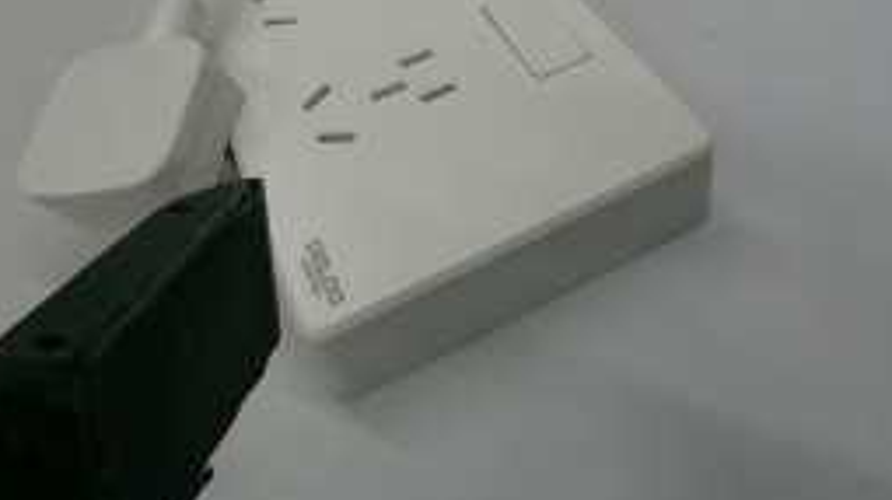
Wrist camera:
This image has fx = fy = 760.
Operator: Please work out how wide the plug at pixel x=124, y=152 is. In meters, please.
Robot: 0.036 m wide.
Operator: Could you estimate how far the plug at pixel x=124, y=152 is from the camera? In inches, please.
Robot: 5.5 in or so.
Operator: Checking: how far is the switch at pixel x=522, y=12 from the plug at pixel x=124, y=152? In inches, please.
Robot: approx 3.5 in
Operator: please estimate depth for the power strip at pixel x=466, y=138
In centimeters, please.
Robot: 15.4 cm, roughly.
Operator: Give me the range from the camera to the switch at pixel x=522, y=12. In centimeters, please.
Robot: Depth: 17.7 cm.
